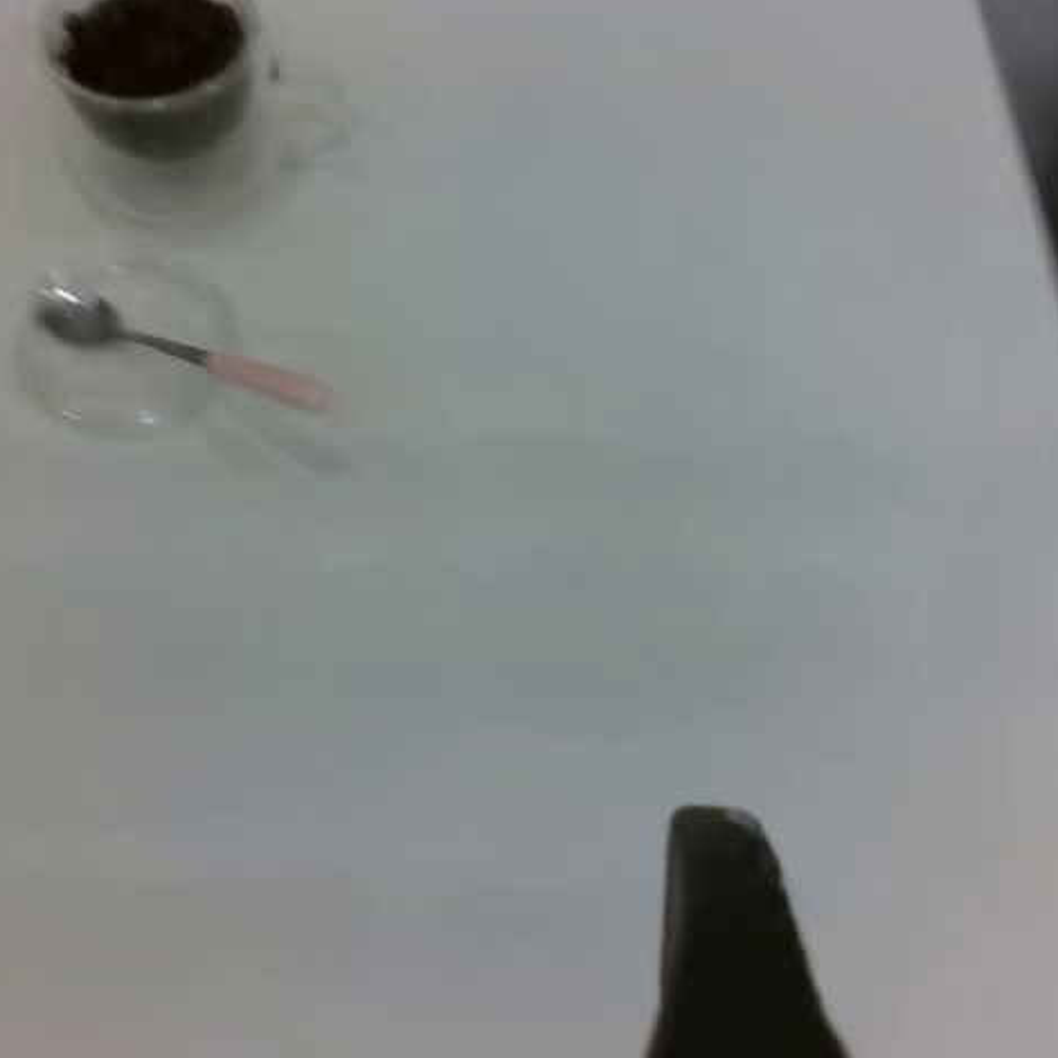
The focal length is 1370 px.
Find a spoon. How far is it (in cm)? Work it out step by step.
Position in the image: (82, 320)
Edge pixels: (37, 306), (327, 388)
Span in the image = √((327 − 37)² + (388 − 306)²) = 301 px
True span ≈ 12.6 cm
Depth = focal length × true span ÷ span in the image = 1370 × 12.6 ÷ 301 = 57.3 cm
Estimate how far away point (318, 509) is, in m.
0.53
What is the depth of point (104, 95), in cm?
55.7
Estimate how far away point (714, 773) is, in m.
0.48
